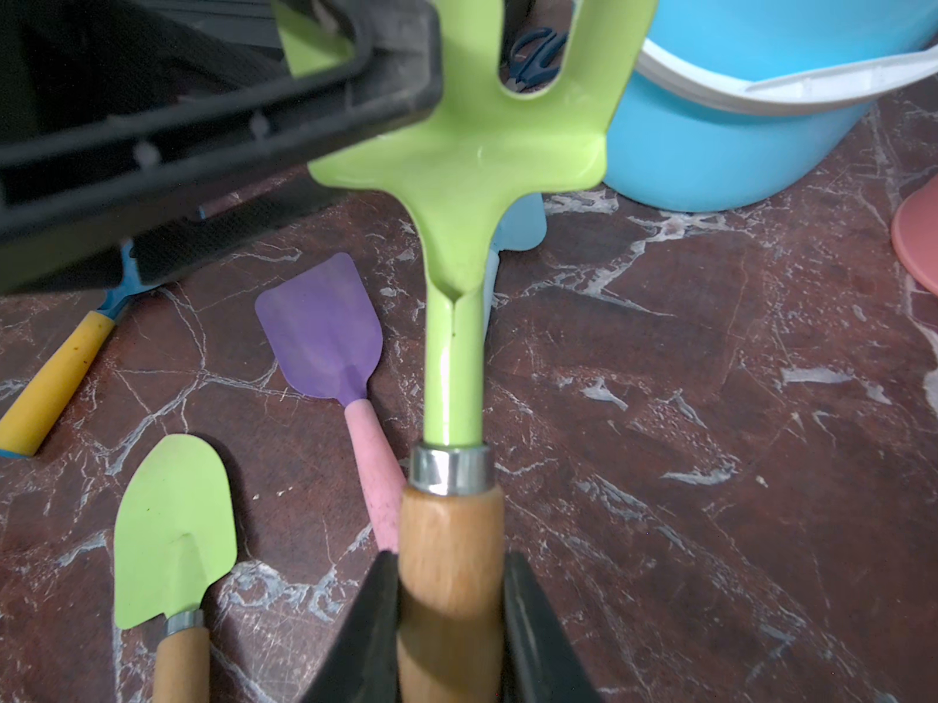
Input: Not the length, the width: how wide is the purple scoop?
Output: 0.070 m
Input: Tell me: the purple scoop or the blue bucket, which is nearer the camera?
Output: the blue bucket
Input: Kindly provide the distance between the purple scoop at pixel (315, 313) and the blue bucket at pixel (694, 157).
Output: 0.250 m
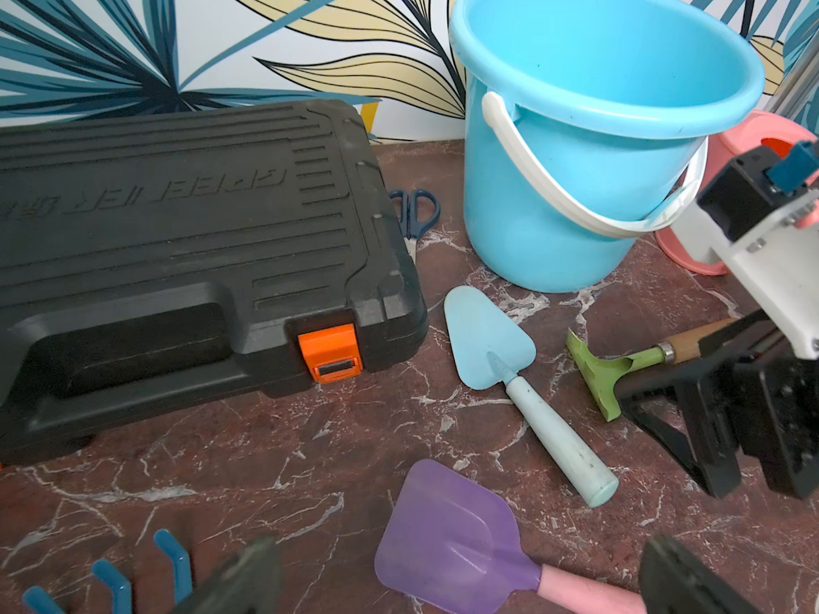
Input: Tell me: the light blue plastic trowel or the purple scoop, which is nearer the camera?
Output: the purple scoop
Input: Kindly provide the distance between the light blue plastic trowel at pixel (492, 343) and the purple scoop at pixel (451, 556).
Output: 0.160 m
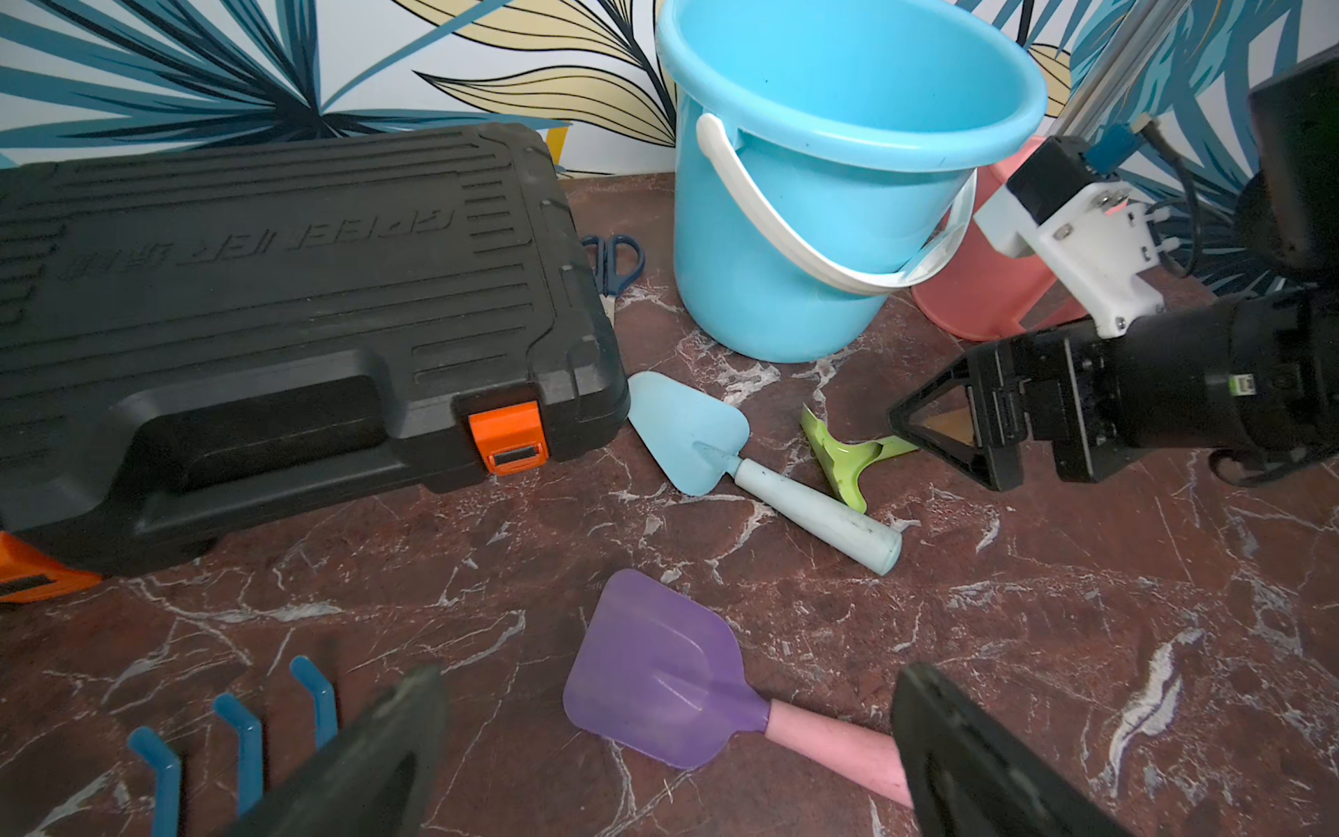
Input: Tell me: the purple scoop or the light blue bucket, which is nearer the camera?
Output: the purple scoop
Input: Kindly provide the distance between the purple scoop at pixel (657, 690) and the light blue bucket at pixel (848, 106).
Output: 0.403 m
